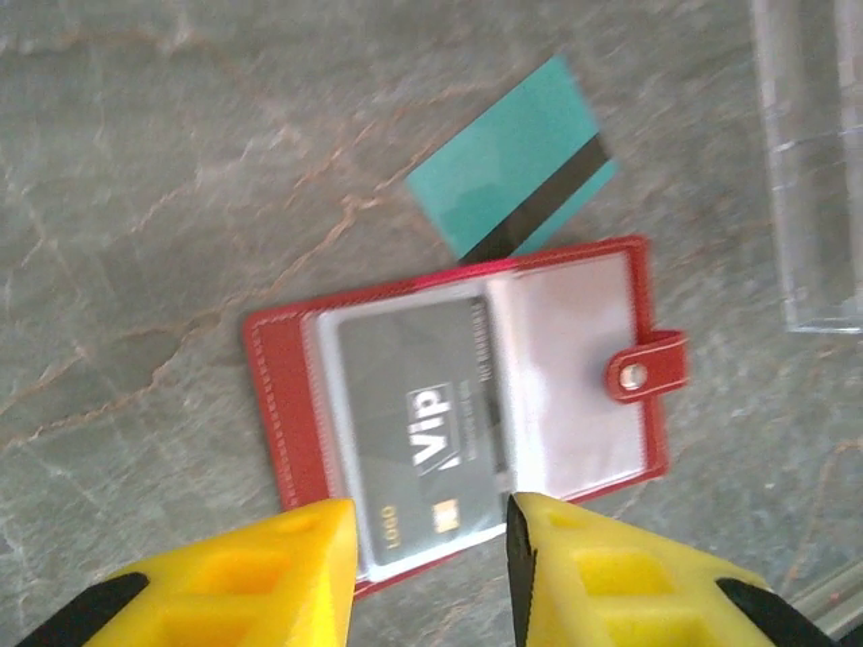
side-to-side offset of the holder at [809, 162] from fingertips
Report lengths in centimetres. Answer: 20.5 centimetres to the right
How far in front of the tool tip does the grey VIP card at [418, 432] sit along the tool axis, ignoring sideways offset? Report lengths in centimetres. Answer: 7.6 centimetres
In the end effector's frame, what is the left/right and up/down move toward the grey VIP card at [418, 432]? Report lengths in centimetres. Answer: 0.5 centimetres to the left, 3.9 centimetres down
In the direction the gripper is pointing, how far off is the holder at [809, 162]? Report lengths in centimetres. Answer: 23.0 centimetres
